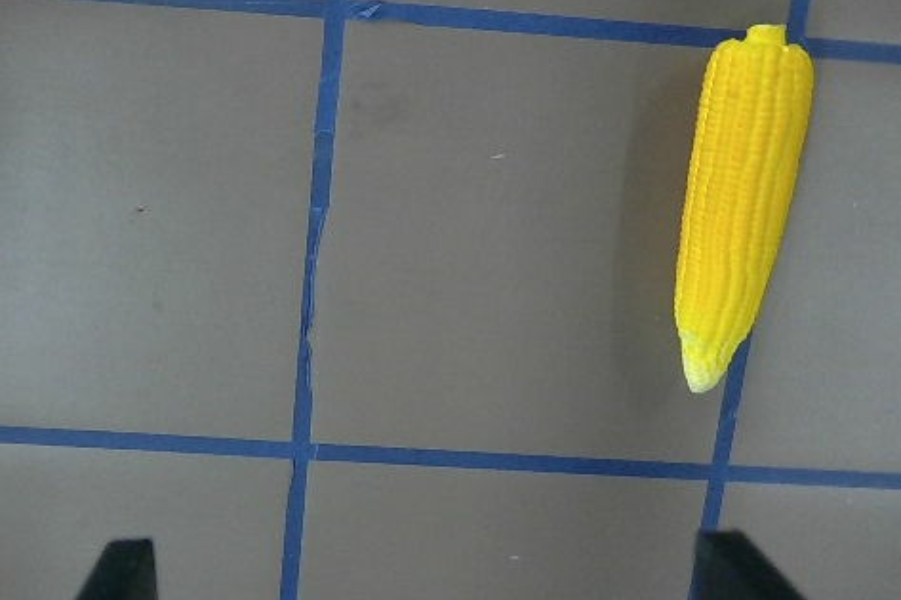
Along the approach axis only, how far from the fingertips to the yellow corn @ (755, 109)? 10.6 inches
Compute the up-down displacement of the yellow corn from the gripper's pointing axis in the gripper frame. 3.6 inches up
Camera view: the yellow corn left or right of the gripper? right
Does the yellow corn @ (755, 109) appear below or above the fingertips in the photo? above
